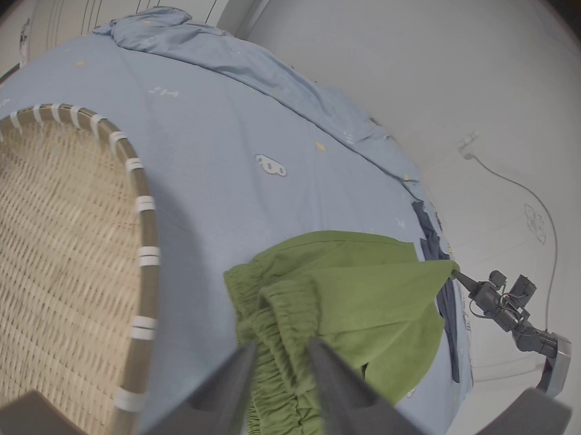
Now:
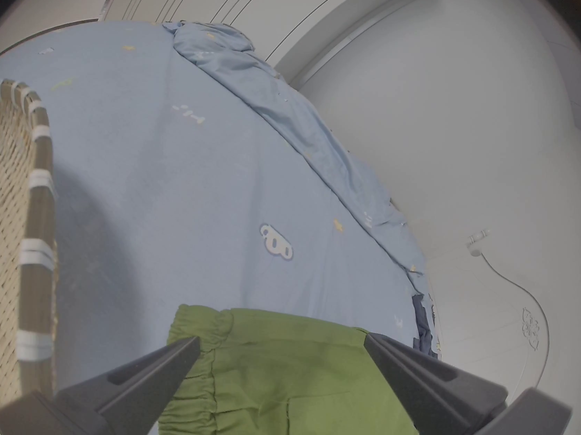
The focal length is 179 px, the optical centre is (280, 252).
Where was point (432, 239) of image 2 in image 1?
[423, 150]
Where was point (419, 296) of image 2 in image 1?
[419, 203]
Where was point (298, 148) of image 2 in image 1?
[265, 91]
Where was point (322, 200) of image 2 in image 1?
[300, 129]
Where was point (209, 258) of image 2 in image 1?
[226, 184]
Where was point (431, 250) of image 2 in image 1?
[424, 161]
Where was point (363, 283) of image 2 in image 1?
[356, 190]
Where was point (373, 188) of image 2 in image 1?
[347, 109]
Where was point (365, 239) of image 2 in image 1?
[350, 156]
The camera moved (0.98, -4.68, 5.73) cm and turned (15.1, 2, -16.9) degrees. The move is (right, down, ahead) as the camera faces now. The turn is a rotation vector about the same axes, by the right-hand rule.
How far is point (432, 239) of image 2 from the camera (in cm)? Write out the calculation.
Same point in image 1: (423, 150)
Lens distortion: too large to triangulate
Depth by eye ≈ 117.2 cm
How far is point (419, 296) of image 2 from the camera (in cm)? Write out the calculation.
Same point in image 1: (419, 203)
Lens distortion: too large to triangulate
Depth by eye ≈ 67.7 cm
